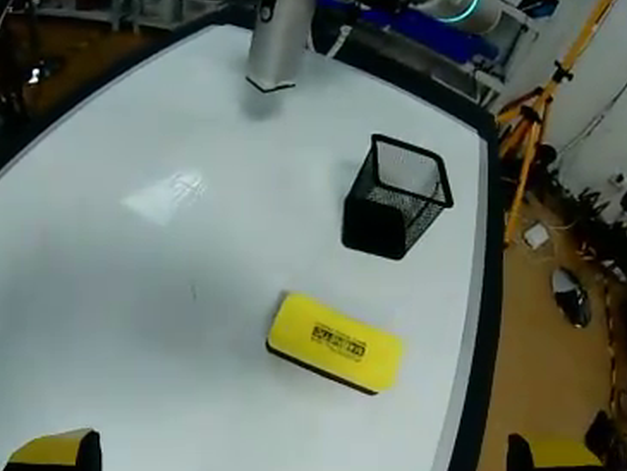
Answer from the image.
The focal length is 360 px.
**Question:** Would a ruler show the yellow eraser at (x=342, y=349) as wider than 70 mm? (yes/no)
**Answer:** No

